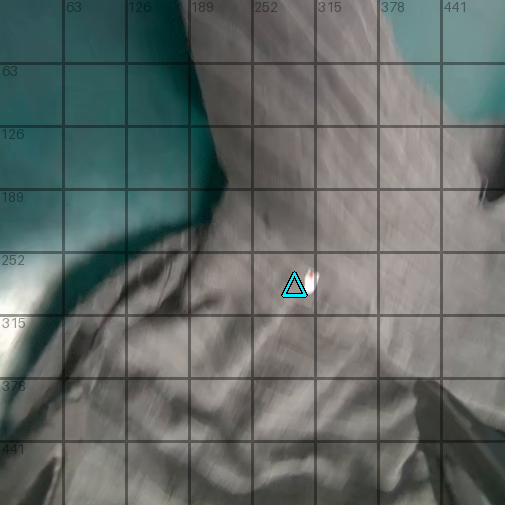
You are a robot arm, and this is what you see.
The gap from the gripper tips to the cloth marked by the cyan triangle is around 8.8 centimetres.
